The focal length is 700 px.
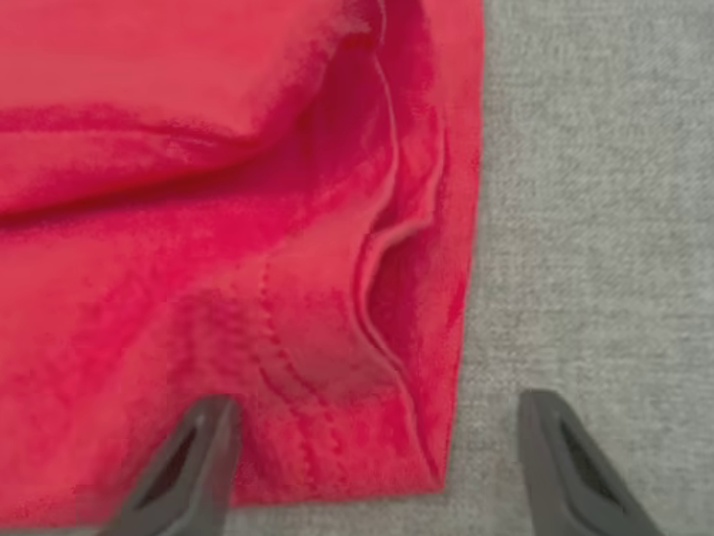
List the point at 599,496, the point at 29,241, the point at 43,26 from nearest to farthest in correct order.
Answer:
the point at 599,496 → the point at 29,241 → the point at 43,26

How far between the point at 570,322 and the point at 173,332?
6.3 cm

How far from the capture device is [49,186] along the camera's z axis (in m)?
0.130

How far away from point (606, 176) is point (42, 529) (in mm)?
110

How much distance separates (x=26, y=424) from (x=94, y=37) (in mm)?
85

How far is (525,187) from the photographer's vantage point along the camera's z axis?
125 millimetres

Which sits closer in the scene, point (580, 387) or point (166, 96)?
point (580, 387)

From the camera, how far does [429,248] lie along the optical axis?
0.387 ft

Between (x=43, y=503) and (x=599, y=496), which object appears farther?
(x=43, y=503)

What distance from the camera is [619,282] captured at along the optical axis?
0.115 meters

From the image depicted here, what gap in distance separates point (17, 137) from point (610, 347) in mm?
110

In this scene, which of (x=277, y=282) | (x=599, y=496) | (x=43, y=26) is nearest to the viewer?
(x=599, y=496)

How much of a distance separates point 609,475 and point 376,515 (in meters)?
0.034

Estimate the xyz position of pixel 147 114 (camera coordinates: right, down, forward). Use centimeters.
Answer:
(-3.7, -2.7, 12.9)

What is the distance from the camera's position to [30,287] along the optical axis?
4.83 inches

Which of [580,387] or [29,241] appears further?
[29,241]

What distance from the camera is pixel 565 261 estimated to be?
11.7cm

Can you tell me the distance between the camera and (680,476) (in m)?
0.099

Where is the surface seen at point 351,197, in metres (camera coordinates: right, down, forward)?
(-0.001, -0.012, 0.122)

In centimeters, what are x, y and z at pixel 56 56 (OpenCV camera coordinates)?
(-6.1, -4.3, 14.8)

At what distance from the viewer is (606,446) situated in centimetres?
10.2

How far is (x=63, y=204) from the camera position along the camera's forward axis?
0.132m
